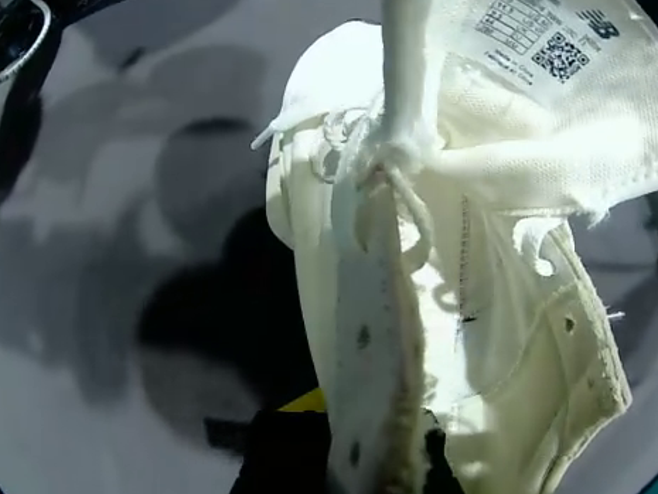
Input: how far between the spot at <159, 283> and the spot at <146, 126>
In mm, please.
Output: 105
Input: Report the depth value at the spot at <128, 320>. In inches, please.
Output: 5.5
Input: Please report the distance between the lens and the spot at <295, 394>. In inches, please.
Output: 5.4
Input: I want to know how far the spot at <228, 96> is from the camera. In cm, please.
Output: 16.7
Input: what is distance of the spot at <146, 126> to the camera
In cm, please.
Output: 16.1
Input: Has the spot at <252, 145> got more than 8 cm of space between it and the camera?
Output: Yes.
